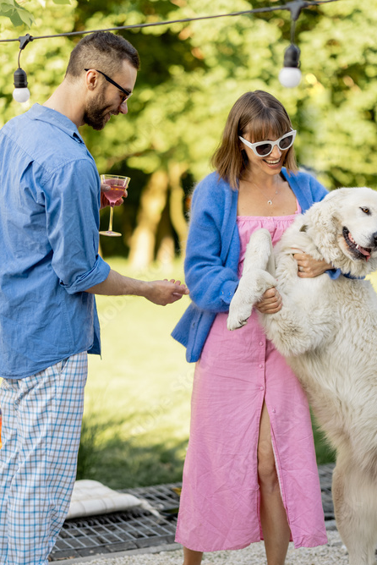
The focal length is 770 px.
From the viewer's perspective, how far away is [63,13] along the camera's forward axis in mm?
10980

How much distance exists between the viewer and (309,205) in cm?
331

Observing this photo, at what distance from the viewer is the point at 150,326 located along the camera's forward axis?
39.3 ft

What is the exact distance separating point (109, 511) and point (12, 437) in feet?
5.48

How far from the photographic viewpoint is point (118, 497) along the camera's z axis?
4352mm

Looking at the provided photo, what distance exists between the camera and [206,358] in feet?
10.4

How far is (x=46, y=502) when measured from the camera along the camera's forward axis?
109 inches

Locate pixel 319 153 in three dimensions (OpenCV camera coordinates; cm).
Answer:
(212, -208, 1234)

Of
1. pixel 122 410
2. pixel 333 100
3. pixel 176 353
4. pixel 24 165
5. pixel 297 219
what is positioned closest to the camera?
pixel 24 165

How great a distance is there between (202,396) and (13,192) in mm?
1138

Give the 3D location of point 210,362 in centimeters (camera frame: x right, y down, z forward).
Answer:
(9, 33, 316)

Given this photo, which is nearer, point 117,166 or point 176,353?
point 176,353

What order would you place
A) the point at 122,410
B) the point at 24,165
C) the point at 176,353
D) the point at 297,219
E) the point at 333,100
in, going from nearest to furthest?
the point at 24,165, the point at 297,219, the point at 122,410, the point at 176,353, the point at 333,100

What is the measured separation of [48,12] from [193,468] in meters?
9.06

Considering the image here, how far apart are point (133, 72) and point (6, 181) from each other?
2.05 ft

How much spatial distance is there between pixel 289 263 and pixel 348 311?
31cm

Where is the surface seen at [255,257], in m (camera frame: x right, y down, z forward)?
(0.26, -0.10, 2.99)

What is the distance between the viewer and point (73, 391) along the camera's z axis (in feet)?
9.22

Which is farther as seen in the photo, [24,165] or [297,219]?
[297,219]

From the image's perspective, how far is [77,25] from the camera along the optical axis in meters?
12.0

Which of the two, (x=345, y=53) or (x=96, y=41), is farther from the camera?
(x=345, y=53)

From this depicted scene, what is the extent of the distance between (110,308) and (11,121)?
9.16 metres

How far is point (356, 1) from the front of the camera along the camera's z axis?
37.6 feet
